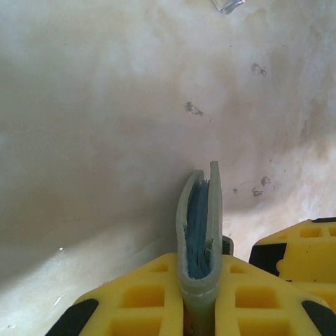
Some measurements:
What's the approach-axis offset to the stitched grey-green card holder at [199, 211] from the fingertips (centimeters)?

1.1 cm

